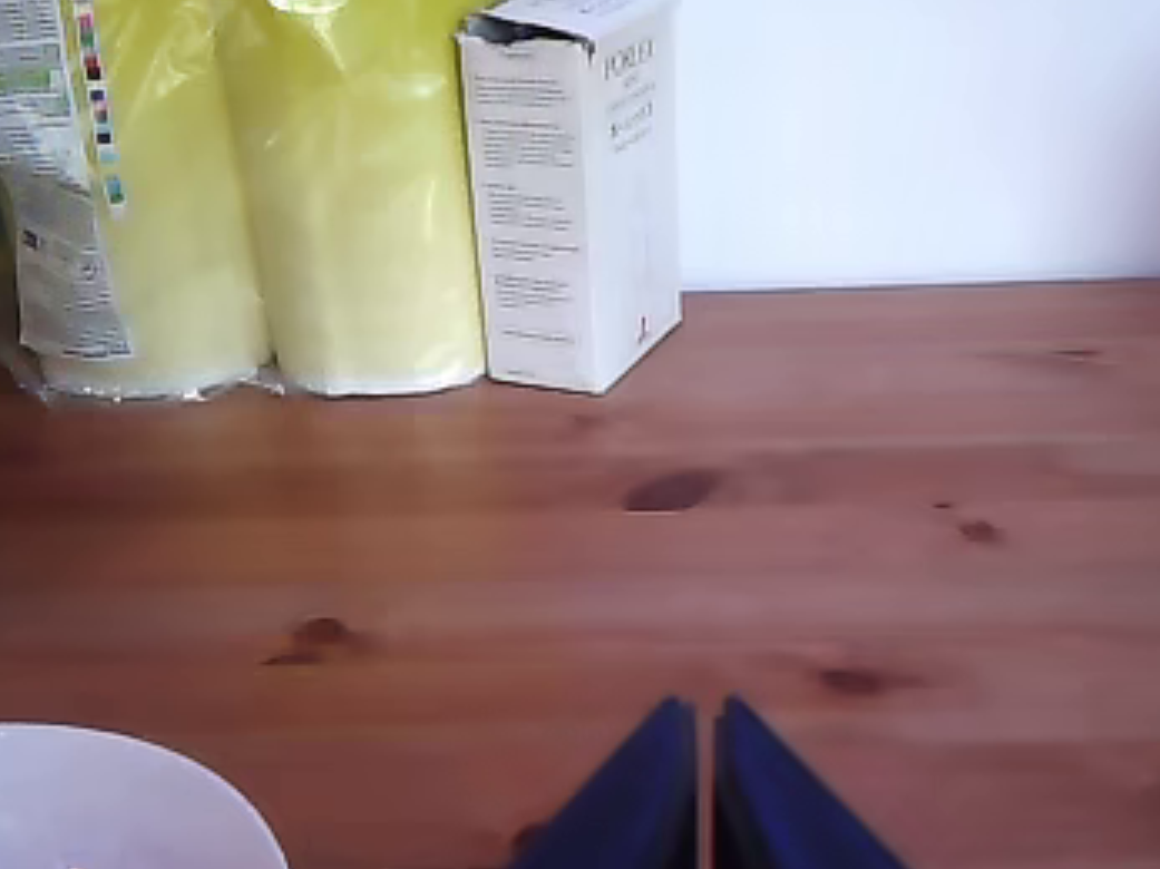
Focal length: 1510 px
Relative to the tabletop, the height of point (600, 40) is 15.5 centimetres.
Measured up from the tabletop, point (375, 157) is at 11.6 centimetres.
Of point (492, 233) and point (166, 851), point (166, 851) is lower.
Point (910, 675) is 0.0 centimetres above the tabletop.
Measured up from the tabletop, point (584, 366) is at 2.2 centimetres.
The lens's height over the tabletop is 24.7 centimetres.
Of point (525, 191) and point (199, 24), point (199, 24) is higher.
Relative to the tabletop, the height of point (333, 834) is 0.0 centimetres.
